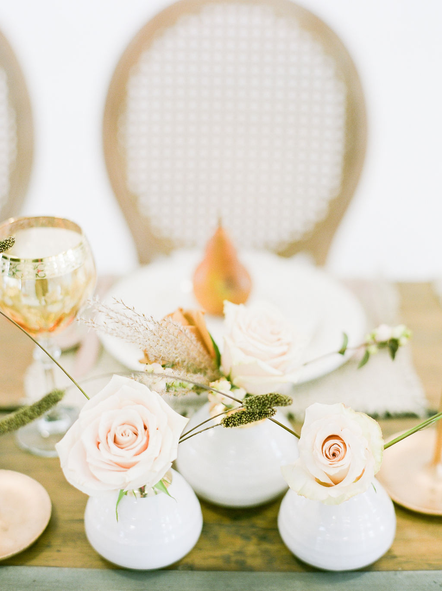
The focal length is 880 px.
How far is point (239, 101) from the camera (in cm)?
116.0
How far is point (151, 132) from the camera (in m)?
1.161
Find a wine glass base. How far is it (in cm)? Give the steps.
Pixel: (46, 432)
Edge pixels: (22, 448), (77, 409)
Apparent size = √((77 − 22)² + (448 − 409)²) = 67 px
Actual size ≈ 5.8 cm
Depth = focal length × actual size ÷ apparent size = 880 × 5.8 ÷ 67 = 76.2 cm
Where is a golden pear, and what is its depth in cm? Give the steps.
Pixel: (221, 274)
Edge pixels: (219, 314), (221, 226)
Apparent size = √((221 − 219)² + (314 − 226)²) = 88 px
Actual size ≈ 8.5 cm
Depth = focal length × actual size ÷ apparent size = 880 × 8.5 ÷ 88 = 85.0 cm
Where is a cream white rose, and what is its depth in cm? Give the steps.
Pixel: (120, 439)
Edge pixels: (66, 478), (168, 406)
Apparent size = √((168 − 66)² + (478 − 406)²) = 125 px
Actual size ≈ 7.9 cm
Depth = focal length × actual size ÷ apparent size = 880 × 7.9 ÷ 125 = 55.6 cm
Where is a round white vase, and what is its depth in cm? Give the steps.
Pixel: (236, 461)
Edge pixels: (176, 464), (297, 457)
Apparent size = √((297 − 176)² + (464 − 457)²) = 121 px
Actual size ≈ 9.2 cm
Depth = focal length × actual size ÷ apparent size = 880 × 9.2 ÷ 121 = 66.9 cm
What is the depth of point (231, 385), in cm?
62.9
